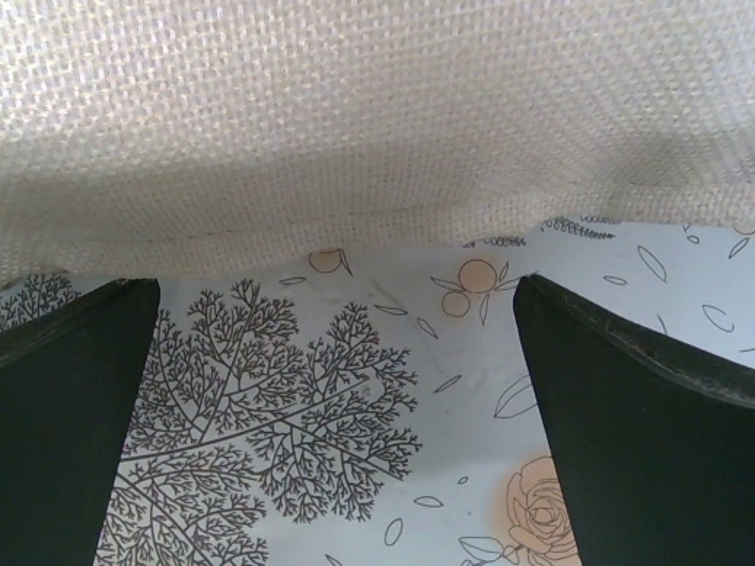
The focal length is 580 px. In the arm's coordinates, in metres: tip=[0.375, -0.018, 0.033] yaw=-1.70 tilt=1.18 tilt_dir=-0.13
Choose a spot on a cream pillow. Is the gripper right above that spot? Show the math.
Cream pillow: pixel (338, 57)
Spot straight below the gripper: (334, 287)
Error right in the image ≈ 0.001 m
Error up in the image ≈ 0.016 m
Image right, in the arm's axes = (cos(yaw), sin(yaw)) = (cos(-1.70), sin(-1.70)) = (-0.129, -0.992)
Image up, in the arm's axes = (-sin(yaw), cos(yaw)) = (0.992, -0.129)
Move = error right · image right + error up · image up = 0.001 · (-0.129, -0.992) + 0.016 · (0.992, -0.129) = (0.016, -0.003) m
Goal = tip + move = (0.375, -0.018) + (0.016, -0.003) = (0.391, -0.021) m
Distance to move = √(0.016² + (-0.003)²) = 0.016 m
Lined up (within 0.02 m)? 0.016 < 0.02, so yes
